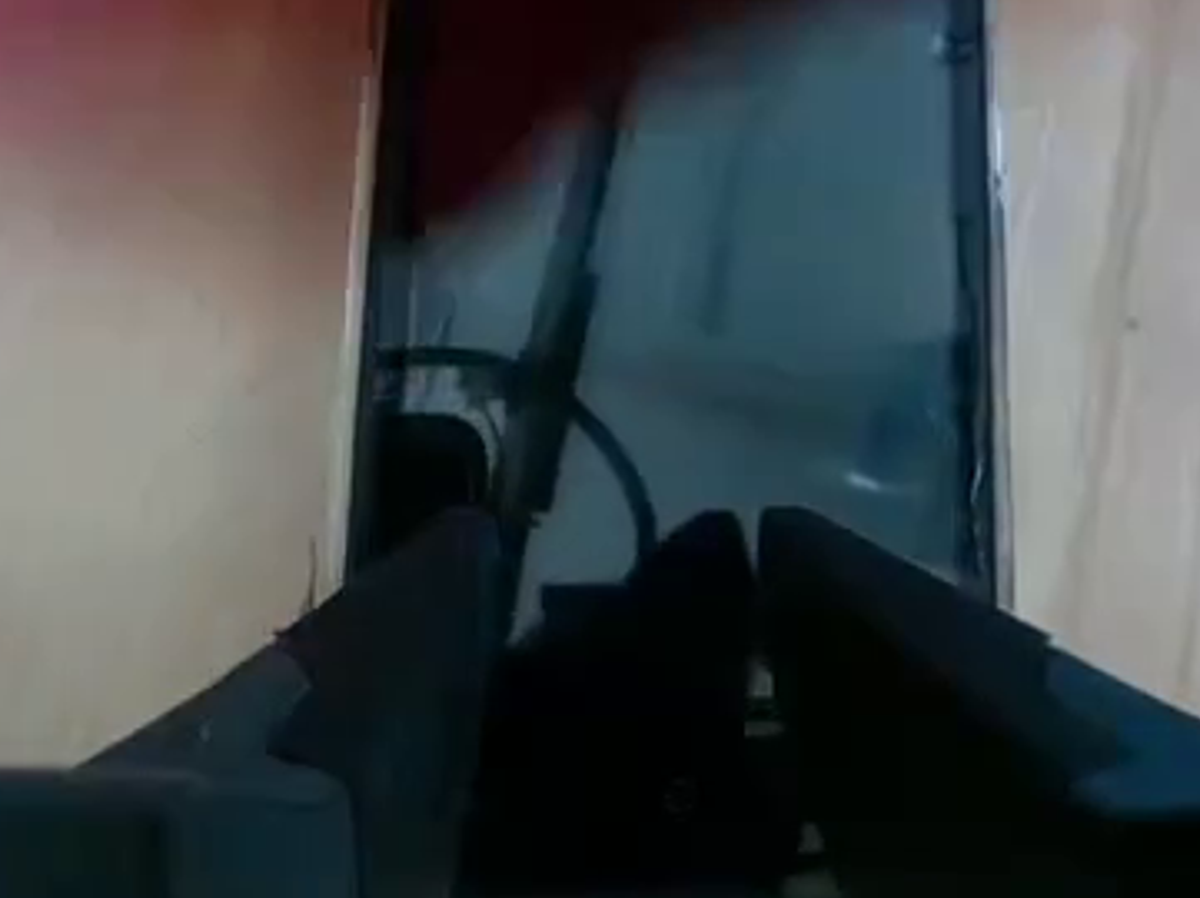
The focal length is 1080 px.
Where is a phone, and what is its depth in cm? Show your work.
Location: (683, 304)
Edges: (363, 345), (995, 345)
Size in the image = 995 - 363 = 632 px
True size ~ 7.0 cm
Distance from the camera = focal length * true size / size in the image = 1080 * 7.0 / 632 = 12.0 cm
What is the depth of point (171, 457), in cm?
12.5
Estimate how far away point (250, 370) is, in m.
0.127
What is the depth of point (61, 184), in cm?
12.6
